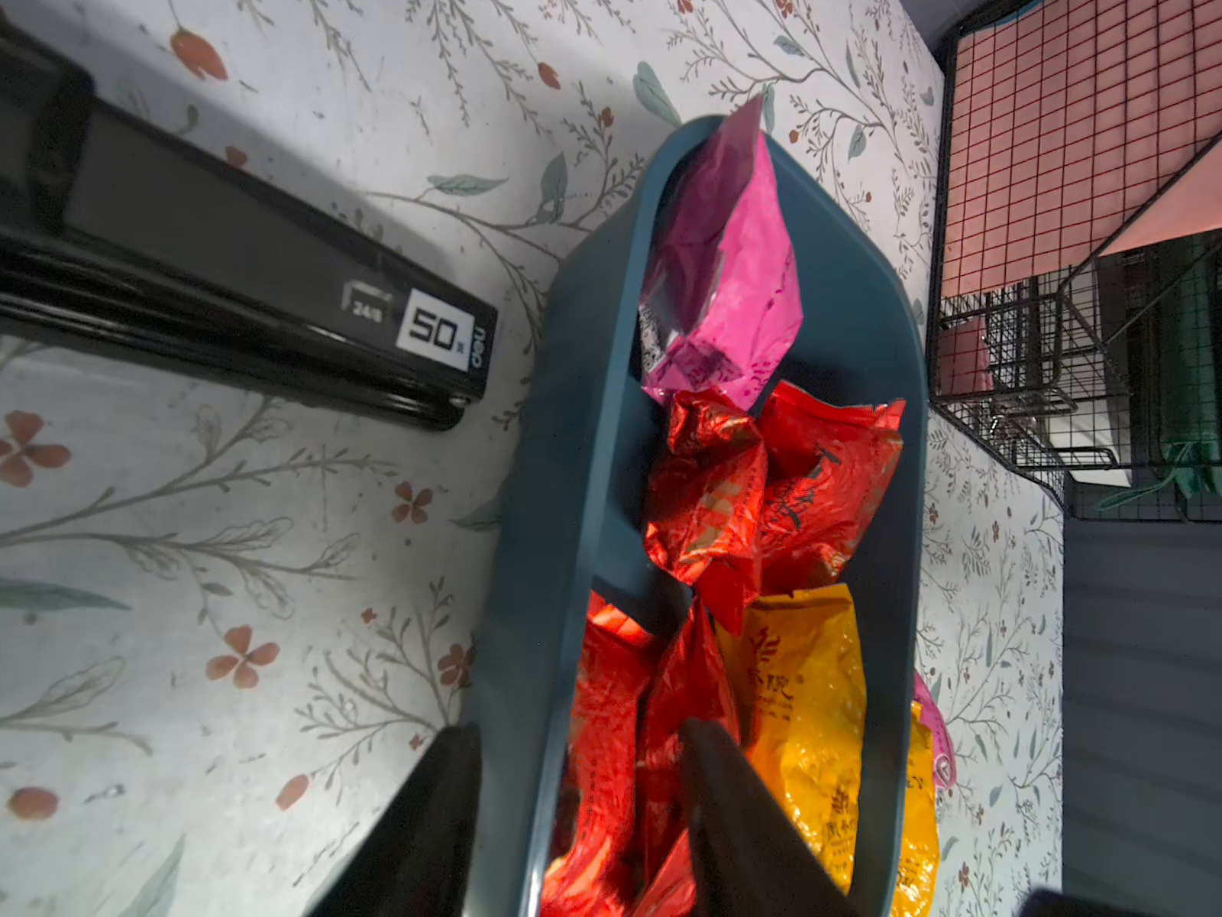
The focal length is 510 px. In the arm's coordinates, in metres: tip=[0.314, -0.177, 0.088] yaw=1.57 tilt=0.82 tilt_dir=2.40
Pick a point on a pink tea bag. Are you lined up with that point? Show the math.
Pink tea bag: at (720, 313)
Where the gripper would land if lowered straight down: (544, 731)
Gap right in the picture ≈ 0.042 m
Gap up in the picture ≈ 0.086 m
Picture right, in the arm's axes = (cos(yaw), sin(yaw)) = (cos(1.57), sin(1.57)) = (0.001, 1.000)
Picture up, in the arm's axes = (-sin(yaw), cos(yaw)) = (-1.000, 0.001)
Move = gap right × picture right + gap up × picture up = 0.042 × (0.001, 1.000) + 0.086 × (-1.000, 0.001) = (-0.086, 0.042) m
Target = tip + move = (0.314, -0.177) + (-0.086, 0.042) = (0.228, -0.135) m
Length of the move = √((-0.086)² + 0.042²) = 0.096 m
Lined up (within 0.02 m)? 0.096 ≥ 0.02, so no
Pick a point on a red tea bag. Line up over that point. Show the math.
Red tea bag: at (705, 485)
Where the gripper would land if lowered straight down: (544, 731)
Gap right in the picture ≈ 0.075 m
Gap up in the picture ≈ 0.049 m
Picture right, in the arm's axes = (cos(yaw), sin(yaw)) = (cos(1.57), sin(1.57)) = (0.001, 1.000)
Picture up, in the arm's axes = (-sin(yaw), cos(yaw)) = (-1.000, 0.001)
Move = gap right × picture right + gap up × picture up = 0.075 × (0.001, 1.000) + 0.049 × (-1.000, 0.001) = (-0.049, 0.075) m
Target = tip + move = (0.314, -0.177) + (-0.049, 0.075) = (0.265, -0.102) m
Length of the move = √((-0.049)² + 0.075²) = 0.090 m
Lined up to begin with (within 0.02 m)? 0.090 ≥ 0.02, so no
